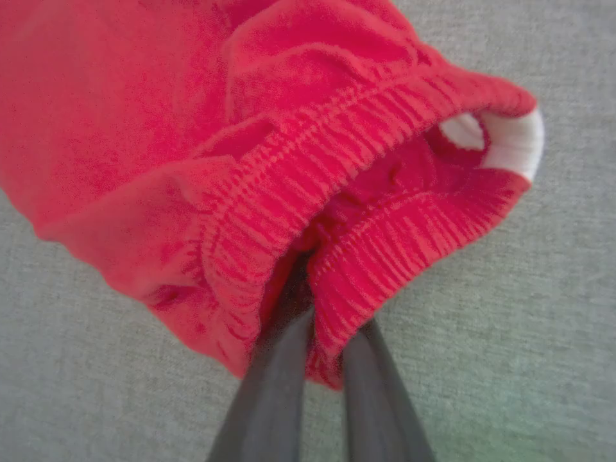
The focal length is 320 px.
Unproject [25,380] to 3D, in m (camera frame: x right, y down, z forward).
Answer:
(-0.120, 0.064, 0.131)

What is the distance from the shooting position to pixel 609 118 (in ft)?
0.29

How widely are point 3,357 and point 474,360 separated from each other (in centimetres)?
18.9

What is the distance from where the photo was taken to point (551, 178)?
3.58 inches

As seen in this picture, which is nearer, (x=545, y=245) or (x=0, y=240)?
(x=545, y=245)

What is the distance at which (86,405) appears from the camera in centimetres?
12.1

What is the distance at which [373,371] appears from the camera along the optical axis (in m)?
0.07

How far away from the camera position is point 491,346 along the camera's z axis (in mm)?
88

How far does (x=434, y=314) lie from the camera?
93 millimetres

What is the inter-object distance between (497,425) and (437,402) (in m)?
0.02

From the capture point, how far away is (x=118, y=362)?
0.392ft

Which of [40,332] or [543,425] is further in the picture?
[40,332]

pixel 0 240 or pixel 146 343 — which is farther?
pixel 0 240

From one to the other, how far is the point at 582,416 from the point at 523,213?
0.06 meters

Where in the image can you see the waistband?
(296, 174)

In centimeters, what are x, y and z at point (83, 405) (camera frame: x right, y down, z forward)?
(-8.7, 6.8, 12.2)

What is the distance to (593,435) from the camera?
0.257 ft

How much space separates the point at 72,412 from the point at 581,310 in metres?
0.18
